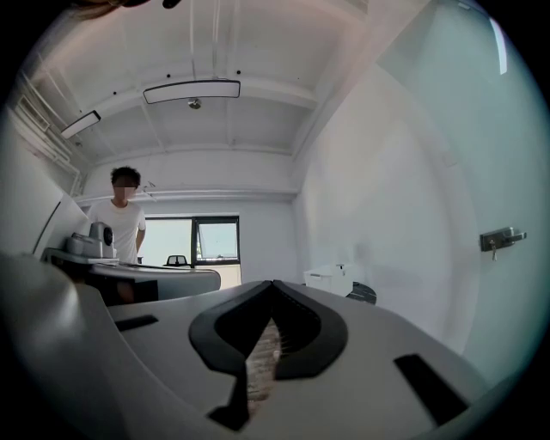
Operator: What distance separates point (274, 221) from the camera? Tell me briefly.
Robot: It's about 2.40 metres away.
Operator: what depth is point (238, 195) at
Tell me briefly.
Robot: Approximately 2.08 metres.
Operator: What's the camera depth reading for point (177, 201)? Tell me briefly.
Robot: The depth is 2.05 metres.
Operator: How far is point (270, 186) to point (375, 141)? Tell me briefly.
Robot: I'd say 1.51 metres.
